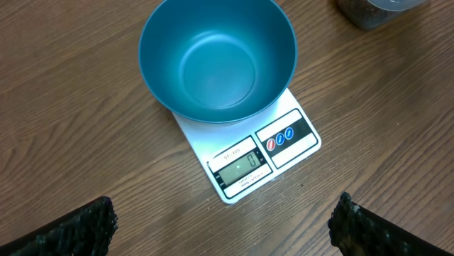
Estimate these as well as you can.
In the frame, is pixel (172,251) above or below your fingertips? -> Pixel (172,251) appears below the fingertips in the frame.
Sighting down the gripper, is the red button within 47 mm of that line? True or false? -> False.
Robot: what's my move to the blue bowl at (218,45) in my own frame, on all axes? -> The fingertips need to go 13 mm to the left, 35 mm up and 260 mm forward.
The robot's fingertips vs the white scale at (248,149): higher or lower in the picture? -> The robot's fingertips are lower in the picture.
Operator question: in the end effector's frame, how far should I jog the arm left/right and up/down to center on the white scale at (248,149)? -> Aligning the claw with the white scale at (248,149) in the tool frame takes 27 mm to the right and 84 mm down.
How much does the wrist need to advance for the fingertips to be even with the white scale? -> 186 mm forward.
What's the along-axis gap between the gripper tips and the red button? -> 193 mm more.
